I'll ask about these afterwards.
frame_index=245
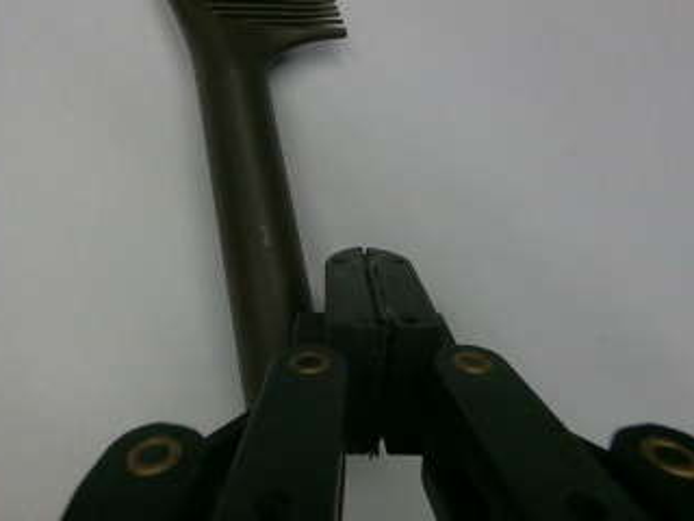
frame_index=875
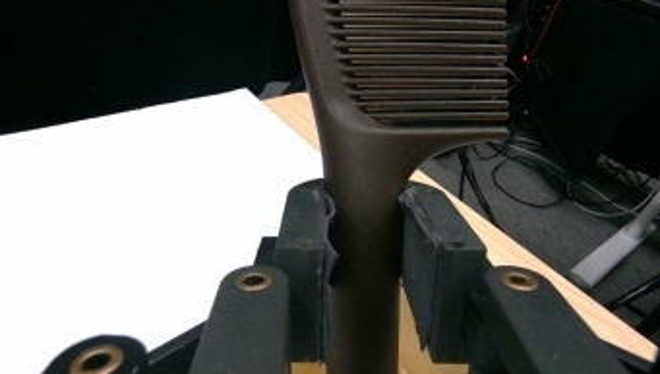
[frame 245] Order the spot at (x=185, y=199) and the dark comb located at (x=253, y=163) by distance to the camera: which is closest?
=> the dark comb located at (x=253, y=163)
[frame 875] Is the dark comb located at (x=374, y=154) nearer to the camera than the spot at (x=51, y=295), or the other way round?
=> the dark comb located at (x=374, y=154)
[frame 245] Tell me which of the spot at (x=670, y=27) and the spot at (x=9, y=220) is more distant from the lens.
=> the spot at (x=670, y=27)
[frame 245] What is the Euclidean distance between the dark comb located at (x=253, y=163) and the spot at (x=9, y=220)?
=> 6.6 centimetres
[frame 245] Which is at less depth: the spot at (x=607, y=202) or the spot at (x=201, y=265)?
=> the spot at (x=201, y=265)
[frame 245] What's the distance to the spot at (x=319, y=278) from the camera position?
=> 11.2 centimetres
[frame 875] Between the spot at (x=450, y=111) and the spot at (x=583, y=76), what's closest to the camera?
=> the spot at (x=450, y=111)
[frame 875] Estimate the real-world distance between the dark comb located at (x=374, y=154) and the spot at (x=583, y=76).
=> 166.4 centimetres
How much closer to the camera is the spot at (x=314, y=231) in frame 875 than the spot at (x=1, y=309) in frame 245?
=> 2.5 centimetres
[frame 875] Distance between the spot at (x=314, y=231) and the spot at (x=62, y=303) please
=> 23.8 centimetres
